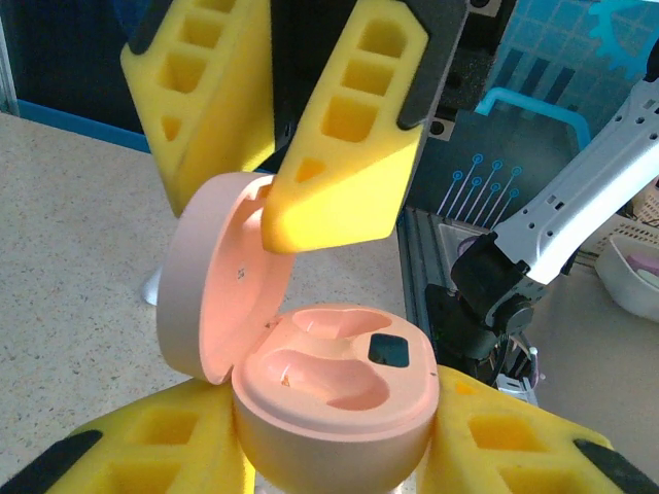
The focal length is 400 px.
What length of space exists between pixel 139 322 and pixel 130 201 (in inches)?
8.41

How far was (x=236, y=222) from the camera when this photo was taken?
75mm

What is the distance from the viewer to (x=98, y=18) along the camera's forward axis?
0.600 m

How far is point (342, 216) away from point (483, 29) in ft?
0.278

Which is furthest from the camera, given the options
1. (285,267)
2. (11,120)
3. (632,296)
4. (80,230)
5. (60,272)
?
(632,296)

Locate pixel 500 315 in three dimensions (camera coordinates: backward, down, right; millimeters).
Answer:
(-394, 68, 169)

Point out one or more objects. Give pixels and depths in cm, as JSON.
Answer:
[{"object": "open pink case", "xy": [330, 385], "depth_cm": 7.9}]

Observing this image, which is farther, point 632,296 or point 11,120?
point 632,296

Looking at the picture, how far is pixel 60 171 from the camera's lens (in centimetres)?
55.0

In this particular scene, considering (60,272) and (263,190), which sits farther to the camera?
(60,272)

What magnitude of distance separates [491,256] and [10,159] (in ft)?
2.065

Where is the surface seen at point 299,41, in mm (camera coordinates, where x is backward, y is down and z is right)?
(-131, -67, -10)

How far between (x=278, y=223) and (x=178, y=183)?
0.023 m

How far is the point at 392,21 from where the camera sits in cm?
9.0

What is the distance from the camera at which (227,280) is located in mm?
75

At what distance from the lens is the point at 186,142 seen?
84 mm

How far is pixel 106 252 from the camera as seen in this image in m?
0.460

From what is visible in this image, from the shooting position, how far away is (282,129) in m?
0.143
